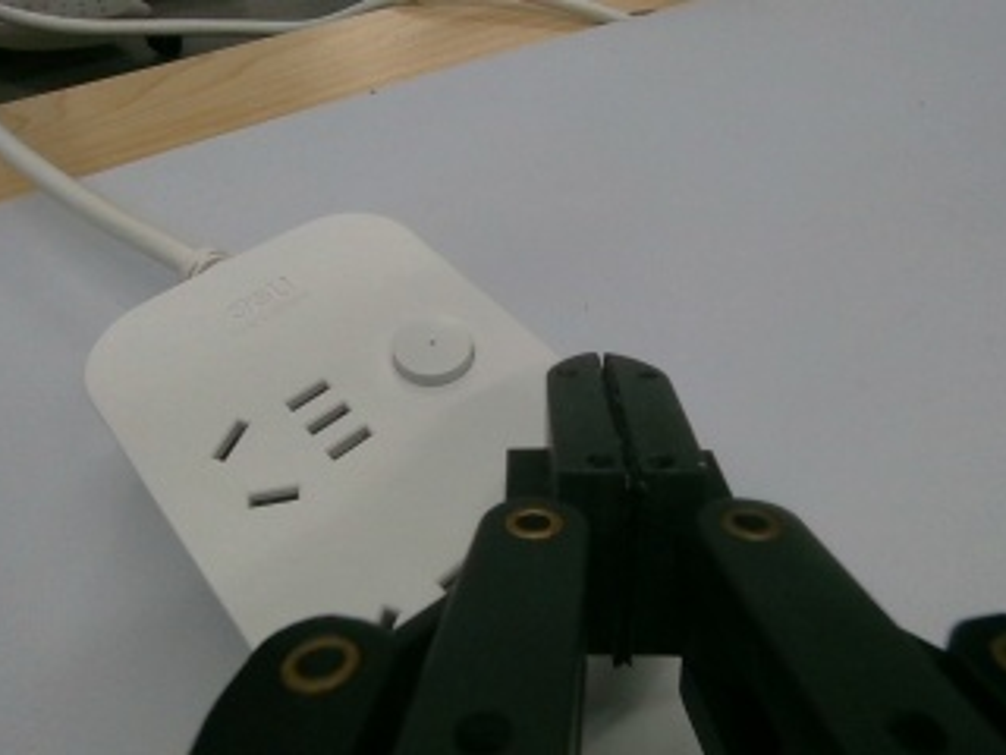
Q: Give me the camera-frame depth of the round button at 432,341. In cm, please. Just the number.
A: 12.1
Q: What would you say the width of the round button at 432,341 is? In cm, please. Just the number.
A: 1.4
